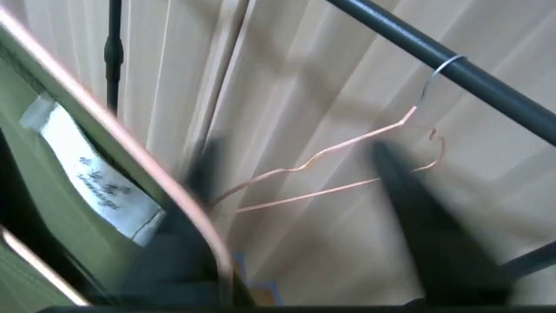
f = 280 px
farthest of the spot at 311,172 and the spot at 322,27 ... spot at 311,172
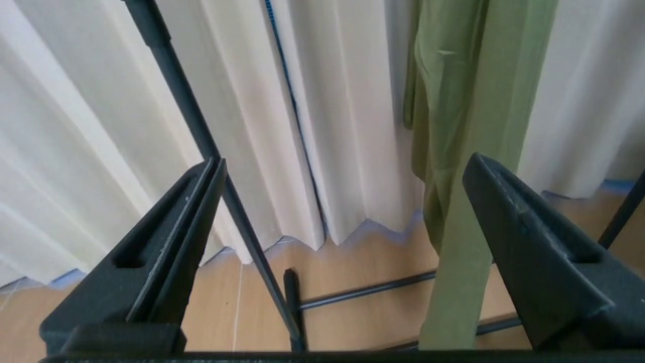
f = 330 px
farthest of the spot at 174,78 and the spot at 145,67 ... spot at 145,67
